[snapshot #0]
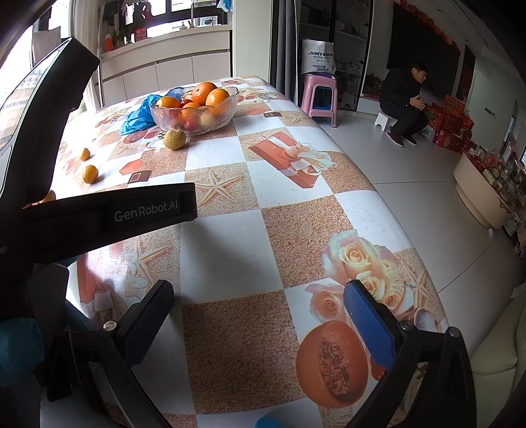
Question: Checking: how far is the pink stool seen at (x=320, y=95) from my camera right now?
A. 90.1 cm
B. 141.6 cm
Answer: B

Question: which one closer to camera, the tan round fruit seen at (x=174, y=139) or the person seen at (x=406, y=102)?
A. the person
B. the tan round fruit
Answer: B

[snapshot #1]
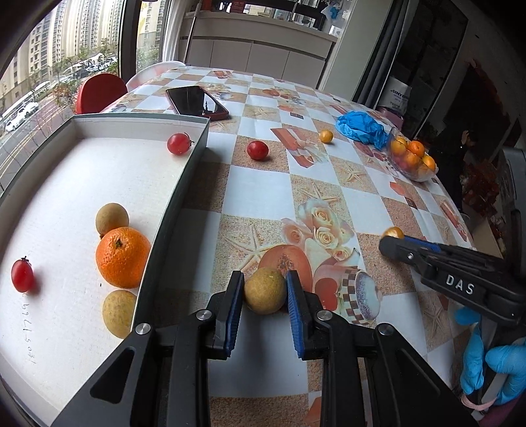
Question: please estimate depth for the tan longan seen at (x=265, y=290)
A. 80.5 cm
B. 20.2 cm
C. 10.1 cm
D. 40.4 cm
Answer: C

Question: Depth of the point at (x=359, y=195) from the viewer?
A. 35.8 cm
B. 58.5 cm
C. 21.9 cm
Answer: C

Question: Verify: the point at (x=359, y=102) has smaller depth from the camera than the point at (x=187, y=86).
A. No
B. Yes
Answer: A

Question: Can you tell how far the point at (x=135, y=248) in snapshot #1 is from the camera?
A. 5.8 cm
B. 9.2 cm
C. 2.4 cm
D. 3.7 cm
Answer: B

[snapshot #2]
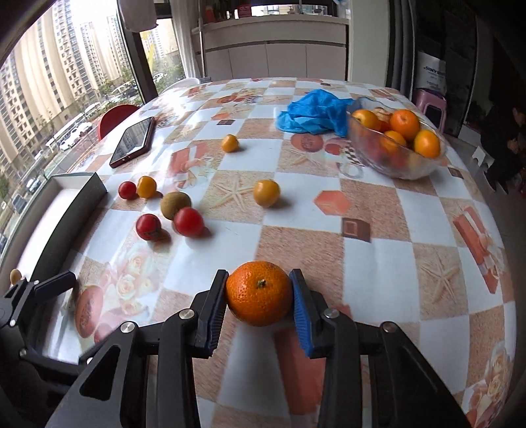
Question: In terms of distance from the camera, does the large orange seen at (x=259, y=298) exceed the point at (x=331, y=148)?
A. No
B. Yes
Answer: A

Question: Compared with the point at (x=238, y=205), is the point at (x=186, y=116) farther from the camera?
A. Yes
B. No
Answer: A

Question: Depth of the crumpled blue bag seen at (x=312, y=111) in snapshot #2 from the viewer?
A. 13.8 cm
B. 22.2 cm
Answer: B

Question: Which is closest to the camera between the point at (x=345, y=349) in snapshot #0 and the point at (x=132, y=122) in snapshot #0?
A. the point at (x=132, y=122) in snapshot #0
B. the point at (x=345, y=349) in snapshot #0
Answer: B

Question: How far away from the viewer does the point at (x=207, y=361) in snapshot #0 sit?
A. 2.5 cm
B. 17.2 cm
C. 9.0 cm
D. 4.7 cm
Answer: C

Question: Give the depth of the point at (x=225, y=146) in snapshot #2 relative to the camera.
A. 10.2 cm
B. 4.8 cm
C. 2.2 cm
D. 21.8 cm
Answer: D

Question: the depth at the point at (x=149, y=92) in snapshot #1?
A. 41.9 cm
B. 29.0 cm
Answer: B

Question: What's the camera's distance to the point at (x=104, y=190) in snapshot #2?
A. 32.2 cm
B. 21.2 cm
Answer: B

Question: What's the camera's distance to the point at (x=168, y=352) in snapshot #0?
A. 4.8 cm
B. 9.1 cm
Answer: B

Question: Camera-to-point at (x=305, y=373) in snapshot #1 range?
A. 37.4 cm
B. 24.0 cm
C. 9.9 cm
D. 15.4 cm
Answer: C

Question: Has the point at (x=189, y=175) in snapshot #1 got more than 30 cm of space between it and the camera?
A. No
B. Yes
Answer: A

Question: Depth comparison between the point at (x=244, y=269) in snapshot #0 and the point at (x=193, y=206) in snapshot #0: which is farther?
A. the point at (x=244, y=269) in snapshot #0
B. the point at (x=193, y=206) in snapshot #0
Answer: A

